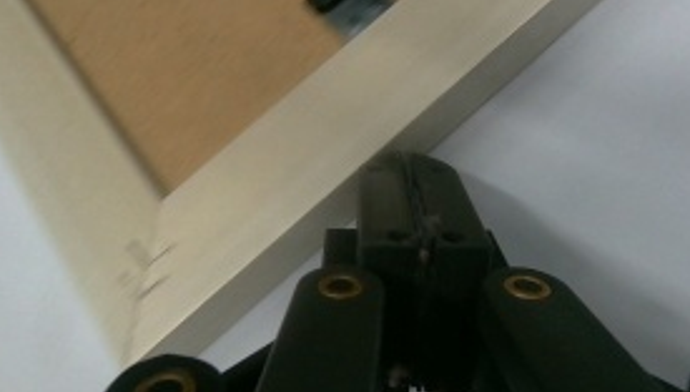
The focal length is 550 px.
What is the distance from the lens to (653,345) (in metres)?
0.105

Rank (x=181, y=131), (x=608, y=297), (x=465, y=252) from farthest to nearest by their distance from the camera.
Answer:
(x=181, y=131) → (x=608, y=297) → (x=465, y=252)

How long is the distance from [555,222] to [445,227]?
47mm

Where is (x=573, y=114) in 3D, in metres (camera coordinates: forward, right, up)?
(0.122, 0.052, 0.019)

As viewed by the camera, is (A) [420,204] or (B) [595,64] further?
(B) [595,64]

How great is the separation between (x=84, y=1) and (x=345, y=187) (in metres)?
0.127

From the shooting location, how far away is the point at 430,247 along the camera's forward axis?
78mm

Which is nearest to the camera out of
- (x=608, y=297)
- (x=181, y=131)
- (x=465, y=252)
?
(x=465, y=252)

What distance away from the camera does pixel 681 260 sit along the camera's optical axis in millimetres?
107

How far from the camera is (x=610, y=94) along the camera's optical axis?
0.399ft

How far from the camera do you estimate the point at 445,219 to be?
0.081m

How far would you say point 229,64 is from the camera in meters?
0.152

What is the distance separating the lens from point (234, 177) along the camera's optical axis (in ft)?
0.406

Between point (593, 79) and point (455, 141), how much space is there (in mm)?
39

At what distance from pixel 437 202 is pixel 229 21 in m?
0.104

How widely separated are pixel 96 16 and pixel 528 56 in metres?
0.136

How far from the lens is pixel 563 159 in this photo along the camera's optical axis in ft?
0.392

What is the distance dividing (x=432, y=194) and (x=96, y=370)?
79mm

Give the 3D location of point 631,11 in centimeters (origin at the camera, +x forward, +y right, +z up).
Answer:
(11.6, 6.2, 4.0)

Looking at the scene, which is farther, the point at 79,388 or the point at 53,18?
the point at 53,18

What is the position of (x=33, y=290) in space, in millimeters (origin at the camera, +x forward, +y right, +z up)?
(129, -73, -22)

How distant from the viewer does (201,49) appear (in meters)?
0.159
